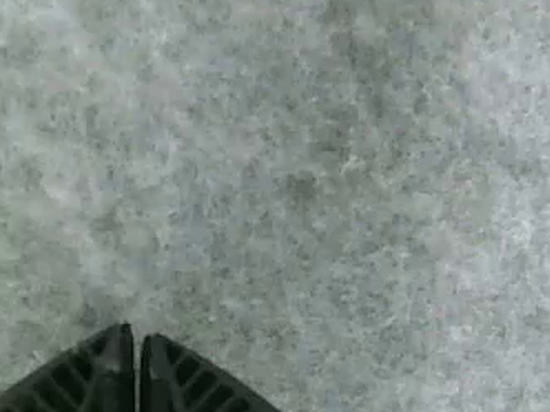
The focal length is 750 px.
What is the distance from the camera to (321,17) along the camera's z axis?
14.4cm

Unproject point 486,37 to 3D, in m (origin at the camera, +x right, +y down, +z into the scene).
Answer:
(0.041, -0.033, 0.157)

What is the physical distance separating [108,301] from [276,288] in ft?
0.10

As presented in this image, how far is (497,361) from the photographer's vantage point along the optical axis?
0.509 feet

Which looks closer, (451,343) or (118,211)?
(118,211)

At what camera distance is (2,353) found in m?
0.12

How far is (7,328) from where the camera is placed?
121 mm

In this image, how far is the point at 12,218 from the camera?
12.2 centimetres

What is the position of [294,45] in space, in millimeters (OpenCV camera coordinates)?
(4, -30, 141)

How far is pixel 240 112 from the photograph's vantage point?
0.14 m

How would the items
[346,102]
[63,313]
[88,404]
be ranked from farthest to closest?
1. [346,102]
2. [63,313]
3. [88,404]

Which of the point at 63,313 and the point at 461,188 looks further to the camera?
the point at 461,188

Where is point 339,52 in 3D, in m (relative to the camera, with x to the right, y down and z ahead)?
(0.012, -0.029, 0.145)

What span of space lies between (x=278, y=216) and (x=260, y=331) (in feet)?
0.07

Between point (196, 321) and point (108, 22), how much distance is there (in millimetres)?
55

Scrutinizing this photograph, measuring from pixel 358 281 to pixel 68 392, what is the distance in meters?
0.06

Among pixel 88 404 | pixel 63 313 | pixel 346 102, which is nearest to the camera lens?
pixel 88 404

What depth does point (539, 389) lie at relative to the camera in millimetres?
158

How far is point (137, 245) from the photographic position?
12.9cm

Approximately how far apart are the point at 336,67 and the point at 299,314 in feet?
0.15

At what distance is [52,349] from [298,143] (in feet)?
0.19

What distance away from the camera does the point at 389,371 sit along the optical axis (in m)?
0.15

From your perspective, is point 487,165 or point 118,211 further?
point 487,165
